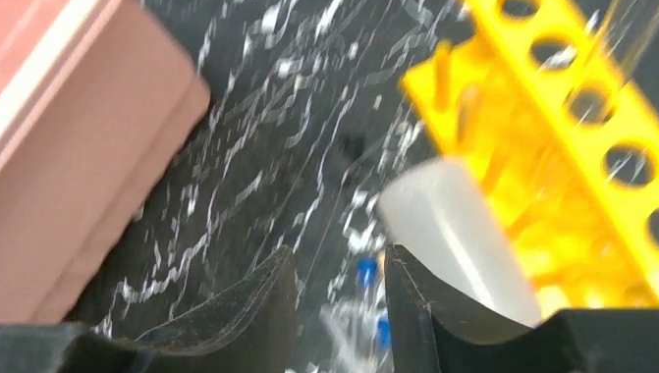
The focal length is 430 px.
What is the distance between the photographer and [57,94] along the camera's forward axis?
223 mm

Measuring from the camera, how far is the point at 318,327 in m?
0.283

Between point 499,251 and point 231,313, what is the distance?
0.174m

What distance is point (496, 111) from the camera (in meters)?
0.264

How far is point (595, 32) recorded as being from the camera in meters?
0.286

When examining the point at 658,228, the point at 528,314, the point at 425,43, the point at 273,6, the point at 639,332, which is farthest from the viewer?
the point at 273,6

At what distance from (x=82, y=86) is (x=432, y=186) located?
197mm

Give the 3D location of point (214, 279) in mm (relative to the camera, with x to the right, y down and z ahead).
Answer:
(-83, 68, 311)

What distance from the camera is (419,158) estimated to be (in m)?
0.295

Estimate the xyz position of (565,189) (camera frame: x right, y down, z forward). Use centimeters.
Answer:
(13.4, 0.2, 23.5)

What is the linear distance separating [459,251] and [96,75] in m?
0.218

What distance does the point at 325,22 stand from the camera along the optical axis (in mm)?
344

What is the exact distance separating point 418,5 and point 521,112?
128 mm

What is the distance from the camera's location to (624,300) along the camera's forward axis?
0.721 feet

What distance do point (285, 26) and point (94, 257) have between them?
232mm

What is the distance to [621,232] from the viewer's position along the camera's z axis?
17.2 cm

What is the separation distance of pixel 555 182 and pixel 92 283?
0.338m

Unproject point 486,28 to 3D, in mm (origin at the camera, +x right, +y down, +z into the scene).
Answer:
(80, -80, 214)

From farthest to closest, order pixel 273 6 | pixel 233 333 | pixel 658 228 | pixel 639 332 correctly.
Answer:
pixel 273 6, pixel 658 228, pixel 233 333, pixel 639 332

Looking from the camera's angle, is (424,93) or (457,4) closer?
(424,93)

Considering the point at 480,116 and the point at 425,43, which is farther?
the point at 425,43

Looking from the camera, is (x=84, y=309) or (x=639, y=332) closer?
(x=639, y=332)

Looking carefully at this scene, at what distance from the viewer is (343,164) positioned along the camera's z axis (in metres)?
0.309
